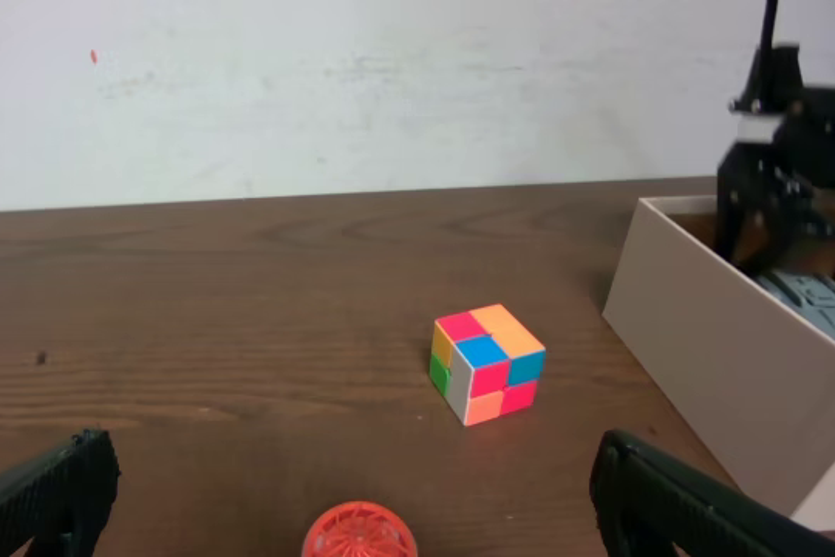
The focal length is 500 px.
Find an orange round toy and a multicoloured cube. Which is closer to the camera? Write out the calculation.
Orange round toy: at (361, 531), depth ≈ 22.9 cm
Multicoloured cube: at (487, 355), depth ≈ 29.1 cm
Comparison: 22.9 < 29.1
Closer: orange round toy
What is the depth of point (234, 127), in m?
0.563
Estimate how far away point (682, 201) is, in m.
0.348
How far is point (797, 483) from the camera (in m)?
0.234
